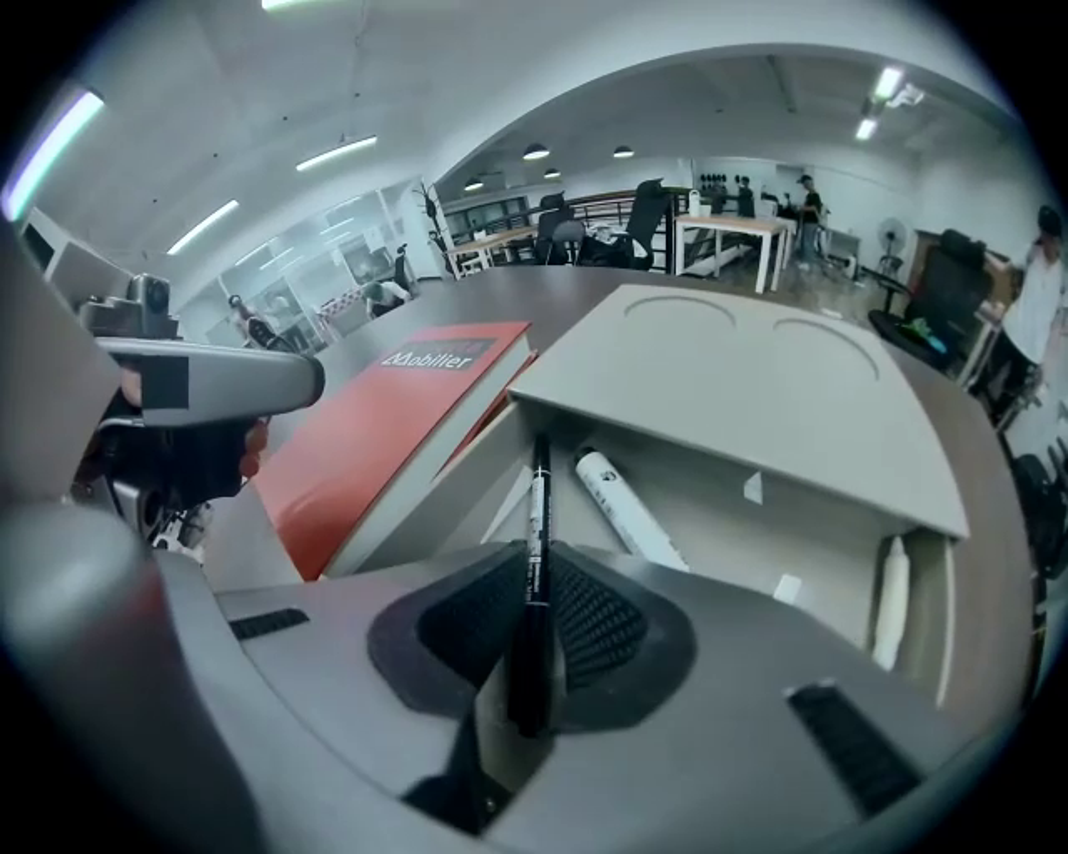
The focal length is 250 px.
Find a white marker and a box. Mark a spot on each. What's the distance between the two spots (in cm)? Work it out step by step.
White marker: pixel (624, 506), depth: about 10.0 cm
Box: pixel (751, 394), depth: about 9.4 cm
Offset in the image plane: about 7.7 cm
Depth offset = 10.0 - 9.4 = 0.6 cm
Distance = sqrt(offset in the image plane^2 + depth offset^2) = sqrt(7.7^2 + 0.6^2) = 7.7 cm
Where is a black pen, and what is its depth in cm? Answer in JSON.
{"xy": [534, 549], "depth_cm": 10.6}
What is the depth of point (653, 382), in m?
0.11
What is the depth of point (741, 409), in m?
0.09
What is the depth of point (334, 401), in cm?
20.4
